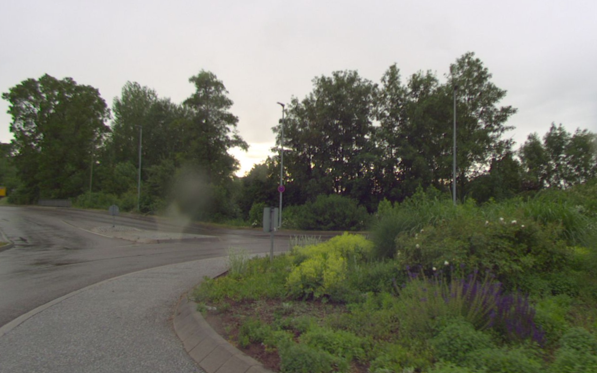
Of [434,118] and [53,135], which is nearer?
[434,118]

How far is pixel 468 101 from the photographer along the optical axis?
31.4 metres

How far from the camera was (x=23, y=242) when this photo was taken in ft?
75.4

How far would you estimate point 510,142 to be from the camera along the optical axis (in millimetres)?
30946

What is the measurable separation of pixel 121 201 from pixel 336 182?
35909 millimetres

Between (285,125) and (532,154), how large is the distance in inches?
881

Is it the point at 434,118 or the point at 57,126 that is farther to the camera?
the point at 57,126

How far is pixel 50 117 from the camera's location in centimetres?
6735

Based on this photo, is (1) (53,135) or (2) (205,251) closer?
(2) (205,251)

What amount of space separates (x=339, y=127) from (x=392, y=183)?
30.3 feet

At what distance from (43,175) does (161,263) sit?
225ft

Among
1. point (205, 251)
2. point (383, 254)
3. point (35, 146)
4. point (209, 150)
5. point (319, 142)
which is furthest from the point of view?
point (35, 146)

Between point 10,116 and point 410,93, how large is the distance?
65.4 metres

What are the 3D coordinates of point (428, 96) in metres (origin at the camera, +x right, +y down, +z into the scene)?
(9.42, -6.29, 33.15)

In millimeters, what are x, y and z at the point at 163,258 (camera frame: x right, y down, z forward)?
(-4149, 2159, 14636)

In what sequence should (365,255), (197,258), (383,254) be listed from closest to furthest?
(383,254)
(365,255)
(197,258)

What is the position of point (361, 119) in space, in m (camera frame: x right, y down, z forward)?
(4.30, -4.43, 31.45)

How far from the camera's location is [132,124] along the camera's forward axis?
72.5 metres

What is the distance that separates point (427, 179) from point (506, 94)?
8.00 metres

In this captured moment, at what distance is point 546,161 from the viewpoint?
3976 centimetres

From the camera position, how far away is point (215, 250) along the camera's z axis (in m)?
18.0

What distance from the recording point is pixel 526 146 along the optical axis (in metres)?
40.7

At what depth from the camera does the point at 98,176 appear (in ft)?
218
